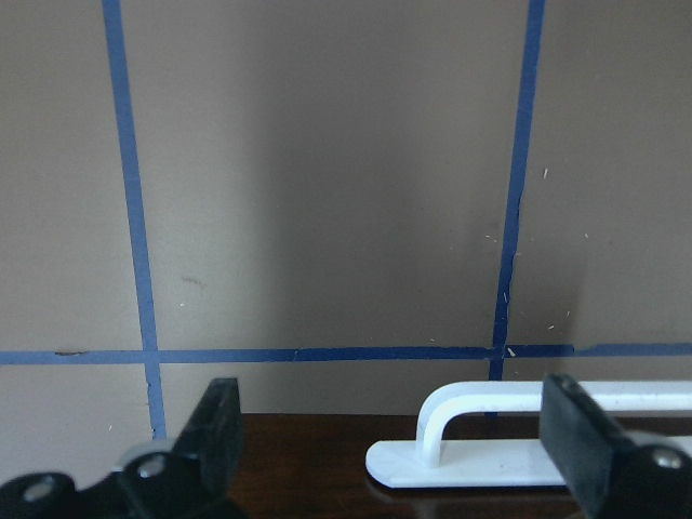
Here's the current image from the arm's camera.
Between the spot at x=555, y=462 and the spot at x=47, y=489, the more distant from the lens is the spot at x=555, y=462.
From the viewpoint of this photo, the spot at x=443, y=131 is 31.1 cm away.
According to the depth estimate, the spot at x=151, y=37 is 28.9 cm from the camera.
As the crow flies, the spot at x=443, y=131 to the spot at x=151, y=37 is 17.9 cm.
